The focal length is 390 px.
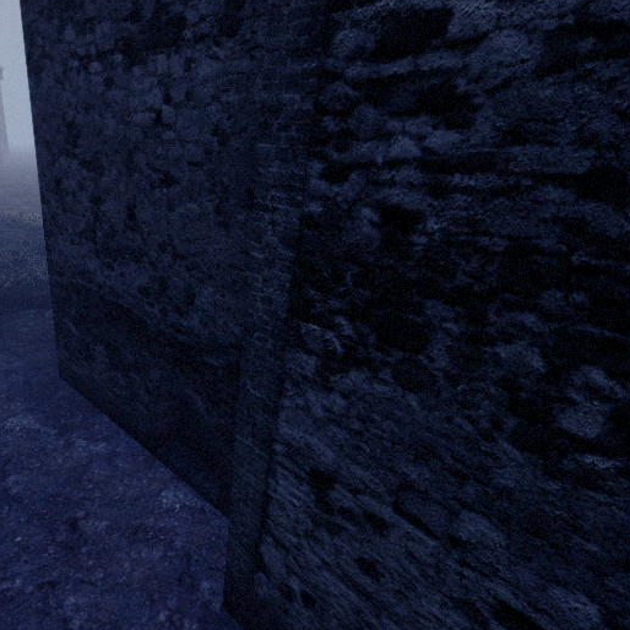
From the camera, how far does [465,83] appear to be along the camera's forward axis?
1.88 meters

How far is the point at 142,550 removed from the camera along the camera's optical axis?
4718 millimetres

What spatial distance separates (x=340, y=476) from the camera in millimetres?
2832

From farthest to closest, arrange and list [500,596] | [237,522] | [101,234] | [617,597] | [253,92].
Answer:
[101,234] → [237,522] → [253,92] → [500,596] → [617,597]

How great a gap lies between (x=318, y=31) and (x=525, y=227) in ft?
5.27

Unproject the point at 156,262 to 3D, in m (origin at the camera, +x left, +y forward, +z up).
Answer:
(2.06, 4.96, 0.67)

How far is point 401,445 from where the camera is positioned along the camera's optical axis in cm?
247

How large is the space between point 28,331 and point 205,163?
8.59 meters

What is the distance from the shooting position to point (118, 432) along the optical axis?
21.8 feet

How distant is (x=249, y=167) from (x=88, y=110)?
10.4ft

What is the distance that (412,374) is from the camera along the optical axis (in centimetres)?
233

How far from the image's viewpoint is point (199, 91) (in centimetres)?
386

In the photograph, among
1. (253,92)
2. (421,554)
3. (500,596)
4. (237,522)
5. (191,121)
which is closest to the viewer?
(500,596)

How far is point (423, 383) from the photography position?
2301 mm

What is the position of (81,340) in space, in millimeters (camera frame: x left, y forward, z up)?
(4259, 6879, -460)

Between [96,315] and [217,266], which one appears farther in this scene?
[96,315]

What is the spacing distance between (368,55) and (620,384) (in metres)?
2.00

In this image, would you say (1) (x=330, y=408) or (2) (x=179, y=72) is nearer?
(1) (x=330, y=408)

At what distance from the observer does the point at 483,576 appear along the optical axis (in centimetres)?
231

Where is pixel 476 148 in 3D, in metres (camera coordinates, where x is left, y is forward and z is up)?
(-0.75, 1.91, 0.78)

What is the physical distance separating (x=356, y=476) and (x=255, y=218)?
197 cm

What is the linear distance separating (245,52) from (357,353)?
2852 mm
